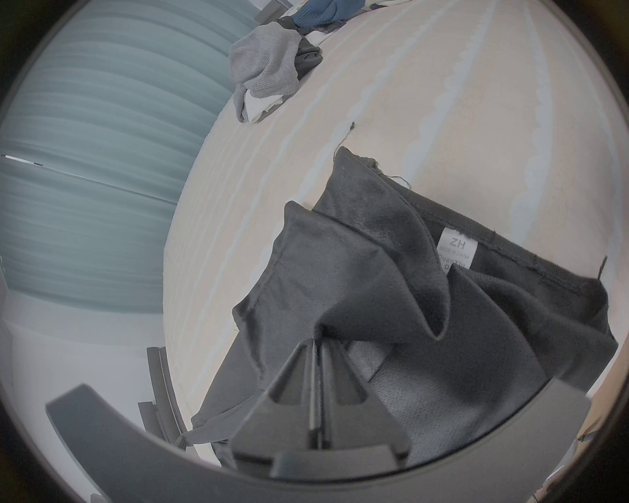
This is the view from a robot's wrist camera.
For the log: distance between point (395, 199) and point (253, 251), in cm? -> I'd say 16.0 cm.
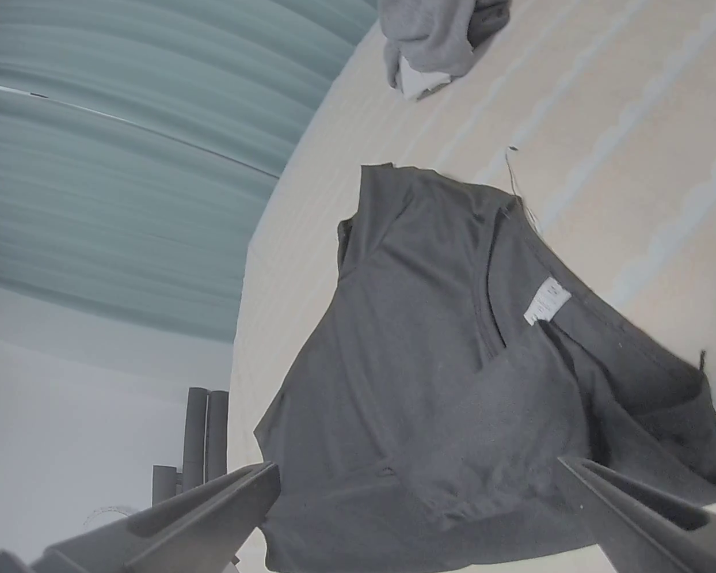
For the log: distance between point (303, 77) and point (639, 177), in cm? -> I'd say 150.6 cm.
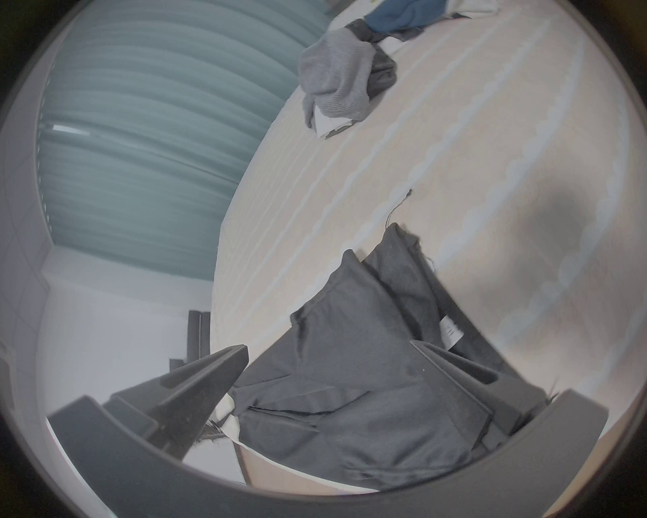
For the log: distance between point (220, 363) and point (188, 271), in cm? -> I'd say 255.5 cm.
